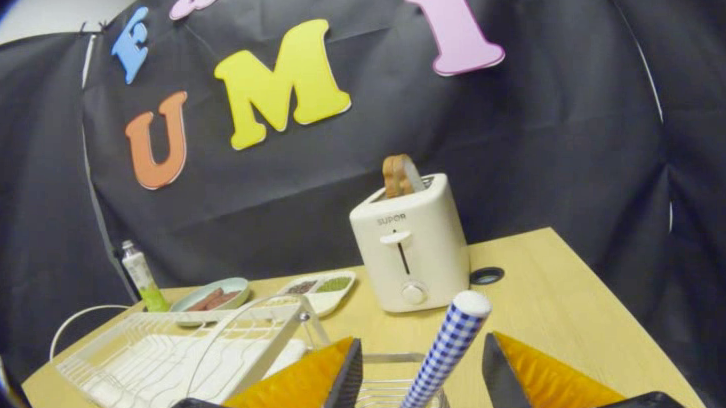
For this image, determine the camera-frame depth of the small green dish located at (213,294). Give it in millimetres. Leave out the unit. 658
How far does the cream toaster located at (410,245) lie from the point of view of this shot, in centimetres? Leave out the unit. 35
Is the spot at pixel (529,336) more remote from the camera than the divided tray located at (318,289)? No
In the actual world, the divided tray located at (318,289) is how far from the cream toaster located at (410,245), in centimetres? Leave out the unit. 27
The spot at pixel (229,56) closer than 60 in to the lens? Yes
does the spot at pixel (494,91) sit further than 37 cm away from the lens Yes
